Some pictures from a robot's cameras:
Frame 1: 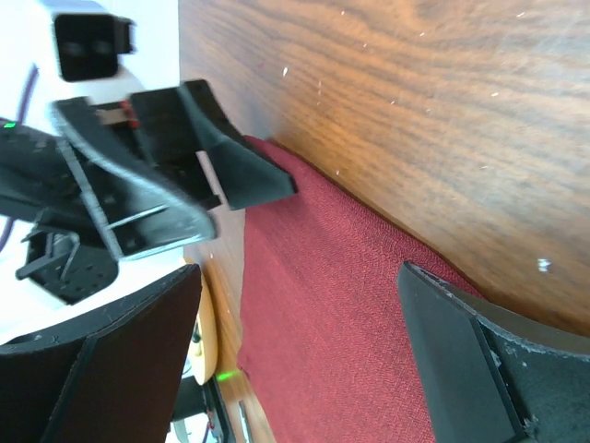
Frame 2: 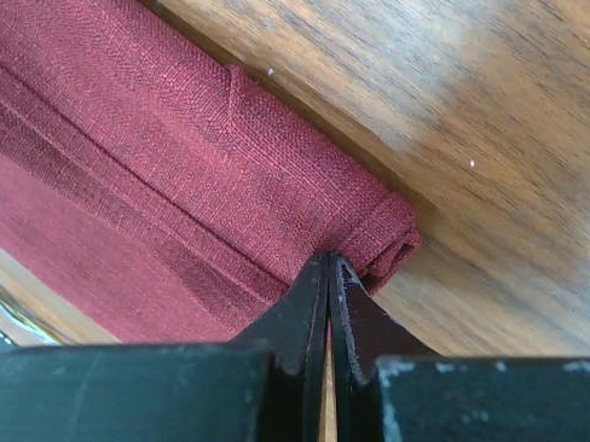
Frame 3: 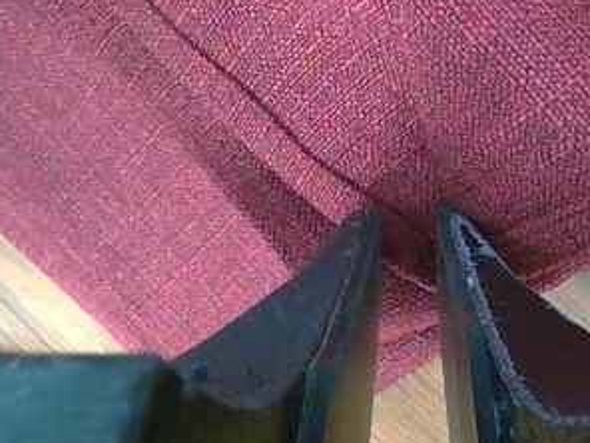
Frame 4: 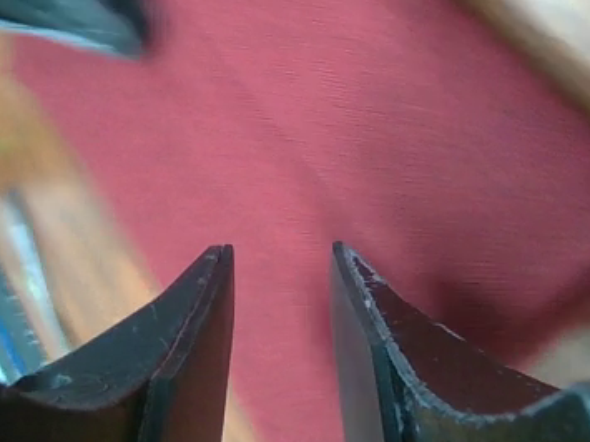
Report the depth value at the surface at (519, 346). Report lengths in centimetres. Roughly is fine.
15 centimeters.

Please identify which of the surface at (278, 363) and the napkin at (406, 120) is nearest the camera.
The napkin at (406, 120).

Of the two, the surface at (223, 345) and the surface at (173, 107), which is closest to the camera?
The surface at (223, 345).

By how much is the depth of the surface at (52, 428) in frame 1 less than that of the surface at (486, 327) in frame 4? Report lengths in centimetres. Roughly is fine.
9 centimeters.

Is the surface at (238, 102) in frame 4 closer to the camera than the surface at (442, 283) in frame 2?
No.

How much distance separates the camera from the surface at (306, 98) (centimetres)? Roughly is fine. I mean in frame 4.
17 centimeters.

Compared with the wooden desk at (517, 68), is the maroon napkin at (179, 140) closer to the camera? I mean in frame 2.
No.

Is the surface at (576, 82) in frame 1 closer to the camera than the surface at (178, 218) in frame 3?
Yes.

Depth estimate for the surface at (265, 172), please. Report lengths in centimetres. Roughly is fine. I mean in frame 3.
17 centimeters.

